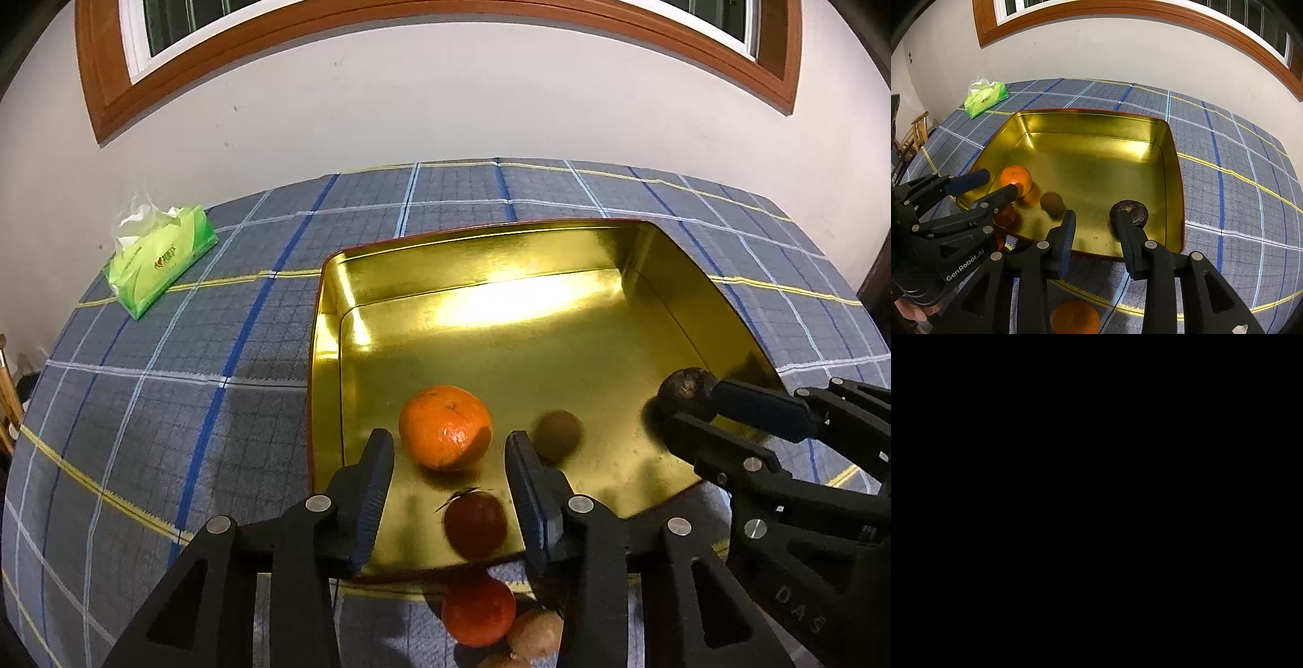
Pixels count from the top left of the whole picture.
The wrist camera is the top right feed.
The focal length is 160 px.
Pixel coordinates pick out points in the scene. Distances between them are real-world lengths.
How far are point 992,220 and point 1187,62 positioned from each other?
1.994 feet

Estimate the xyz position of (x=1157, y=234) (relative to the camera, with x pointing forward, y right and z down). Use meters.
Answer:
(0.153, 0.066, 0.065)

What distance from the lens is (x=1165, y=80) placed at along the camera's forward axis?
0.44m

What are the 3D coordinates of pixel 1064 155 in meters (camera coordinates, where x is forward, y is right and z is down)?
(0.224, -0.047, -0.027)

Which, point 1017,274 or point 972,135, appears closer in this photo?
point 1017,274

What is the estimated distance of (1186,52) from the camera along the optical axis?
33.1 cm

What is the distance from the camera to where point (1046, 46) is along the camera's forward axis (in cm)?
45.1

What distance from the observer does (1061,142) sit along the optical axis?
24.0 cm

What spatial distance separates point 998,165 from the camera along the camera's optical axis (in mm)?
206

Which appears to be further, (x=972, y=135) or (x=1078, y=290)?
(x=972, y=135)

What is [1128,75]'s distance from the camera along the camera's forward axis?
474mm

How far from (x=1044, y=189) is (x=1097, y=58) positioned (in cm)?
50.9

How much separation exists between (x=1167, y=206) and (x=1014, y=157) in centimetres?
23.0

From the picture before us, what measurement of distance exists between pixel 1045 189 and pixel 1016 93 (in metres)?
0.38

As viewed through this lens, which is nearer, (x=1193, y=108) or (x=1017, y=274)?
(x=1017, y=274)

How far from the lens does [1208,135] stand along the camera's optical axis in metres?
0.25

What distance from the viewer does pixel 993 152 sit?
192mm

